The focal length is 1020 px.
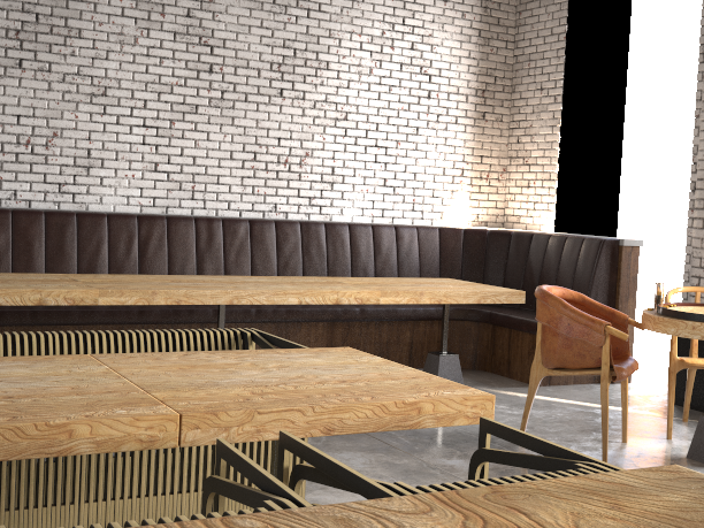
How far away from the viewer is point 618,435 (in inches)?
240

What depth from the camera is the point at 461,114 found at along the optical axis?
9.39 metres

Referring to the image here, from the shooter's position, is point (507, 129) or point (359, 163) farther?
point (507, 129)

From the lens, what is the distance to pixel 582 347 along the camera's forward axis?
548 centimetres

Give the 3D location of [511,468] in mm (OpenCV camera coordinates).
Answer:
(820, 1053, 5223)

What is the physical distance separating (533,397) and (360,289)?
1.41 metres

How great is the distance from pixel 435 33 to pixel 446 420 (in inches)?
262

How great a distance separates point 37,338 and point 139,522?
2.96ft

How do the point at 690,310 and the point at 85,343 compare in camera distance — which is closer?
the point at 85,343

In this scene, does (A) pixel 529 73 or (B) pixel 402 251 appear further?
(A) pixel 529 73

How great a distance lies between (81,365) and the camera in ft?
11.0

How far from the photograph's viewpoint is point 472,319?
830 cm

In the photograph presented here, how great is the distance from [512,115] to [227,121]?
2.84 meters

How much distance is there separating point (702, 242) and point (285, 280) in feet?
9.58

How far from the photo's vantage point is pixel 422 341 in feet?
27.0

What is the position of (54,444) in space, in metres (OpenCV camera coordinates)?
(-0.72, 0.44, 2.55)

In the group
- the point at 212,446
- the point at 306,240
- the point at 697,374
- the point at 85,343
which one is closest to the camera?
the point at 212,446

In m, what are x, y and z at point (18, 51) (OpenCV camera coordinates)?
(-2.43, -1.56, 7.60)

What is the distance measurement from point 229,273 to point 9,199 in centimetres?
168

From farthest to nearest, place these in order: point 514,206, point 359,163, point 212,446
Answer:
point 514,206 > point 359,163 > point 212,446

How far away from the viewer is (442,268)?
28.8 ft

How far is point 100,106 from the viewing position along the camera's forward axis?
7894 millimetres

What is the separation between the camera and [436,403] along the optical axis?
10.0 ft
